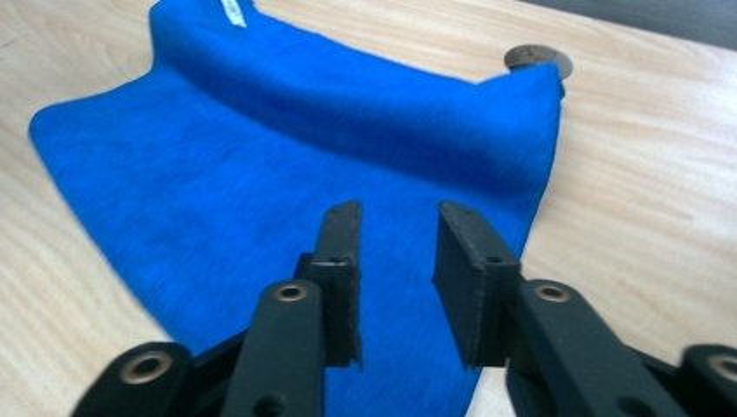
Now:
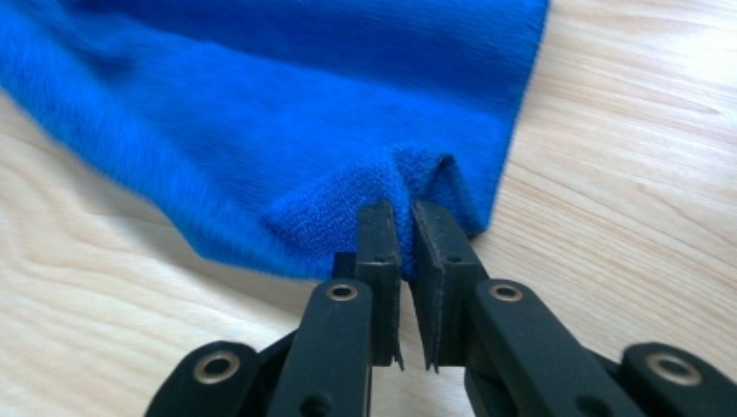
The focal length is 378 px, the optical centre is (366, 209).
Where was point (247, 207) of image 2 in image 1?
hidden
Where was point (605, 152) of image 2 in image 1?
[596, 248]
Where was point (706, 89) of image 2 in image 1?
[685, 195]
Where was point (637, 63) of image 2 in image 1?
[629, 167]
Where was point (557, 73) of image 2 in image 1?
[560, 173]
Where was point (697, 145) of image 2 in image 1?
[673, 246]
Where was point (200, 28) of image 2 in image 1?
[269, 118]
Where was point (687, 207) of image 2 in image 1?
[660, 302]
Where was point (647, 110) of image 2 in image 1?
[634, 212]
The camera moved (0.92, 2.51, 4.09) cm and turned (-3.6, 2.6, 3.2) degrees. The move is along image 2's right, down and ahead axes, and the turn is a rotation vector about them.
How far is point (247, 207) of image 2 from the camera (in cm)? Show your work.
Match in image 1: hidden, so can't triangulate
Estimated depth: about 12.9 cm
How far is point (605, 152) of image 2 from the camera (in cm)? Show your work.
Match in image 1: (596, 248)
Lens distortion: small
With the camera's turn undone = (596, 248) rotated by (3.6, -2.6, -3.2) degrees = (573, 211)
Shift in y = 211 - 152 = 59 px
Pixels from centre = 211 - 209 = 2 px
Depth = (focal length * move down - pixels from centre * move ahead) / shift = (378 * 2.51 - 2 * 4.09) / 59 = (948.78 - 8.18) / 59 = 940.6 / 59 = 15.9 cm
